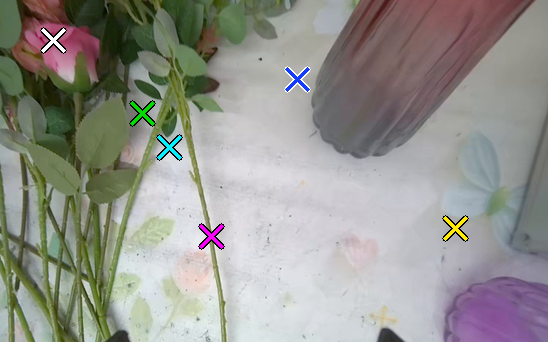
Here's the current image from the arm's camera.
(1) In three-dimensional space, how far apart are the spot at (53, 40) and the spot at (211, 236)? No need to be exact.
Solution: 229 mm
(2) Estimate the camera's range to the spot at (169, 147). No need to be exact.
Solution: 286 mm
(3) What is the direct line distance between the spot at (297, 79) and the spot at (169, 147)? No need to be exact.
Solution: 165 mm
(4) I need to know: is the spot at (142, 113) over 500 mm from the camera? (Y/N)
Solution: N
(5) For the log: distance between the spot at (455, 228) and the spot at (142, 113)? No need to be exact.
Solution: 364 mm
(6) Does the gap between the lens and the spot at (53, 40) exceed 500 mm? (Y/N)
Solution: N
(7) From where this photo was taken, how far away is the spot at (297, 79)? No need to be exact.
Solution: 296 mm
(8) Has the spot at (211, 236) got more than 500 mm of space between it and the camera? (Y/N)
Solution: N
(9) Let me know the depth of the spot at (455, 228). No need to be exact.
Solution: 262 mm
